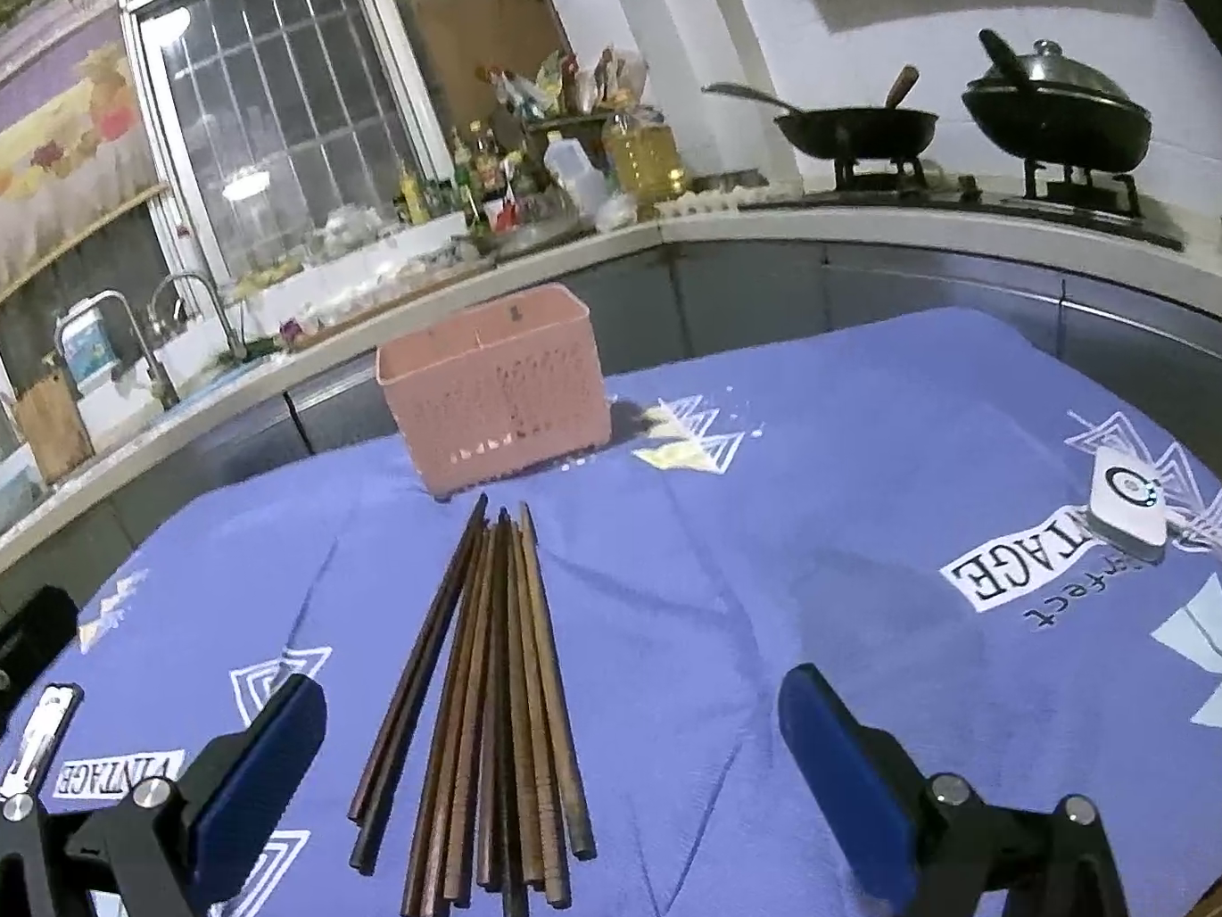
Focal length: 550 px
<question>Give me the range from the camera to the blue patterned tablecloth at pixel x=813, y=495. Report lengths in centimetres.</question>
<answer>Roughly 30.0 centimetres.</answer>
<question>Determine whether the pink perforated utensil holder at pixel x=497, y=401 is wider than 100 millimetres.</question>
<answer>Yes.</answer>
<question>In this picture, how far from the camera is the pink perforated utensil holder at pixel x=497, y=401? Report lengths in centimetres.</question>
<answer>Roughly 39.5 centimetres.</answer>
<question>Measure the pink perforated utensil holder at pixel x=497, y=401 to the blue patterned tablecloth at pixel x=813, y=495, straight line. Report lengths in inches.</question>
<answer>Roughly 9.0 inches.</answer>
